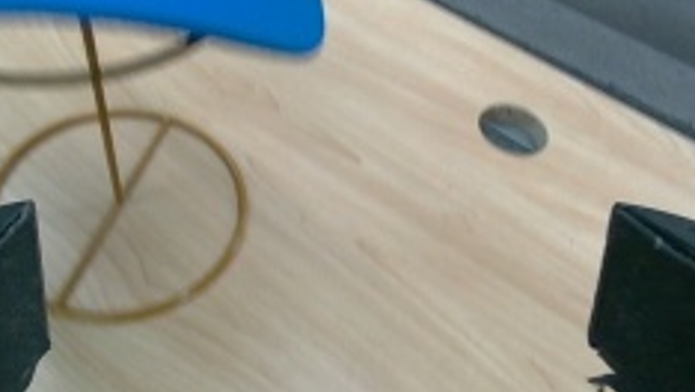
What's the depth of the spot at pixel (138, 307) in this frame (centimetres)? Digits only.
34.3
Which is further into the scene, the spot at pixel (687, 49) or the spot at pixel (360, 354)?
spot at pixel (687, 49)
How far is the spot at pixel (173, 280) to the spot at pixel (138, 307) (centimetres)? Digits only.
2.5
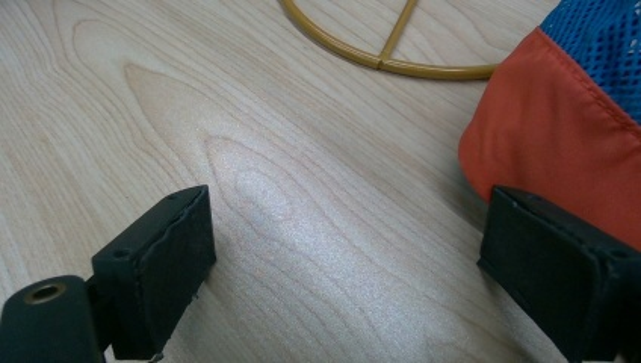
What's the depth of the spot at pixel (80, 97) in this frame (centimetres)? Digits only.
13.2
Which is further into the scene, the spot at pixel (392, 150) or the spot at pixel (469, 145)?
spot at pixel (392, 150)
How far is the spot at pixel (80, 97) to the spot at pixel (469, 145) (centimetres)? Digits only.
14.7
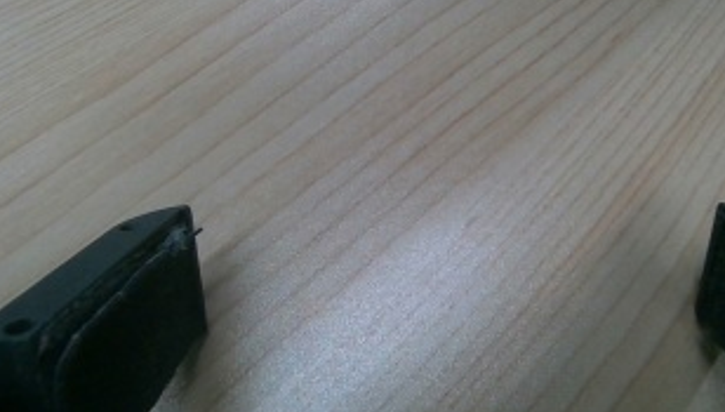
What's the depth of the spot at pixel (344, 217) in this frame (centimetres)? Digits only.
10.9
Which is further into the scene, the spot at pixel (180, 347) or the spot at pixel (389, 184)?
spot at pixel (389, 184)
How far is the spot at pixel (448, 69) to the spot at pixel (180, 347) (centimetres)? Digits only.
8.8
